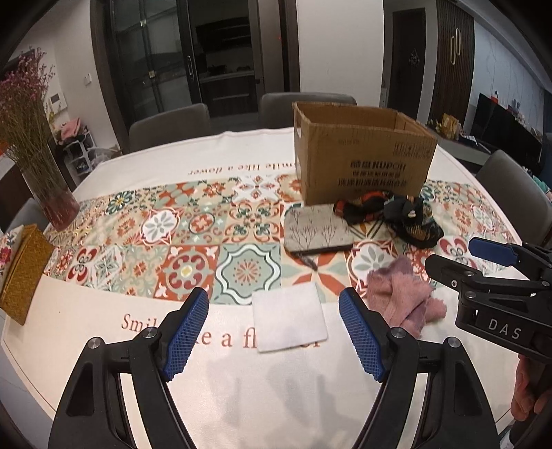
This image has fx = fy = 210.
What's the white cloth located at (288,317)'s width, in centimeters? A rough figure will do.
It measures about 8 cm.
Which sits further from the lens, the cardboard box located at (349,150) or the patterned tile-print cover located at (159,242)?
The patterned tile-print cover lies farther out.
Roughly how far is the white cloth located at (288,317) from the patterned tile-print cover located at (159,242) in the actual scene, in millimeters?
Looks like 248 mm.
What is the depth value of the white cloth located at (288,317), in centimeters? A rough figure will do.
Estimated at 23 cm.
